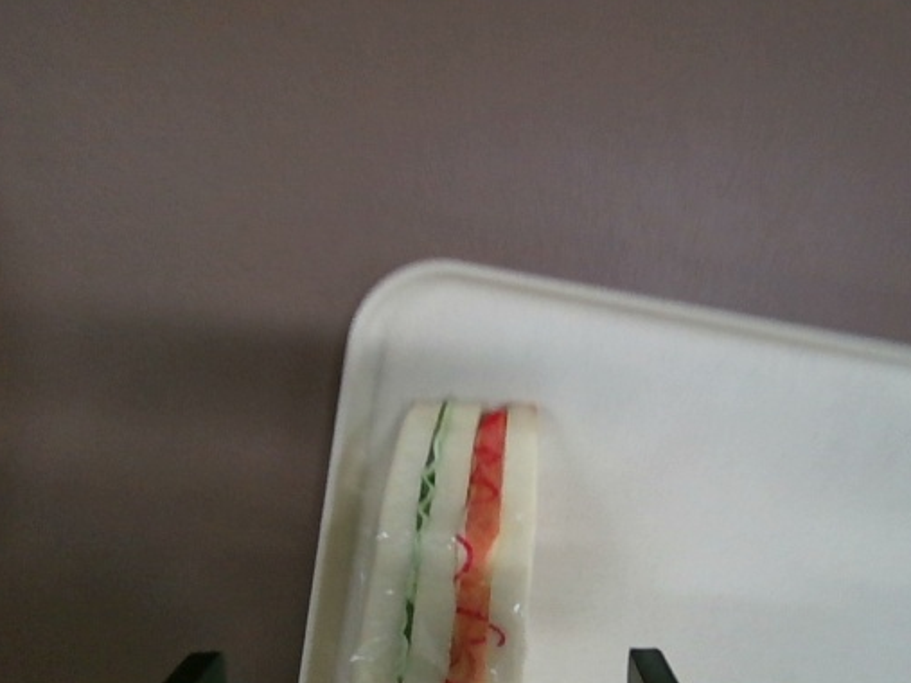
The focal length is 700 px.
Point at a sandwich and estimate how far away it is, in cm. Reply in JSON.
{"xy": [441, 622], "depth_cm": 21.4}
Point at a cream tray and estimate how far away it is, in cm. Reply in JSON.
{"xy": [809, 550], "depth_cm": 28.3}
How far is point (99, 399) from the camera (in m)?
0.266
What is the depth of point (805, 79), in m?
0.263
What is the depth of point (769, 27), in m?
0.260
